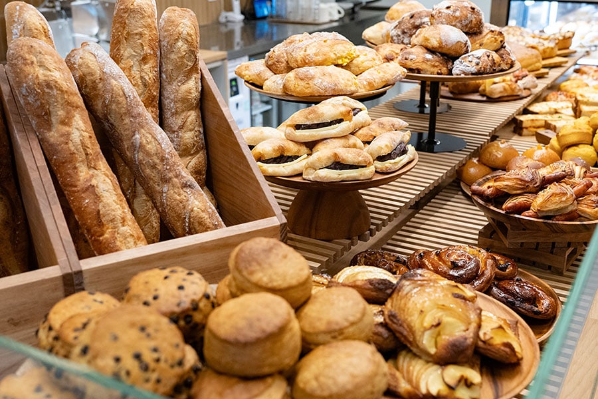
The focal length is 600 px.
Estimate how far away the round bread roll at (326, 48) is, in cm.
169.4
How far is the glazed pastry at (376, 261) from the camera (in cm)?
119.3
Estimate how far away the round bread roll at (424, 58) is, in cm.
185.5
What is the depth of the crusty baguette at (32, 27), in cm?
101.9
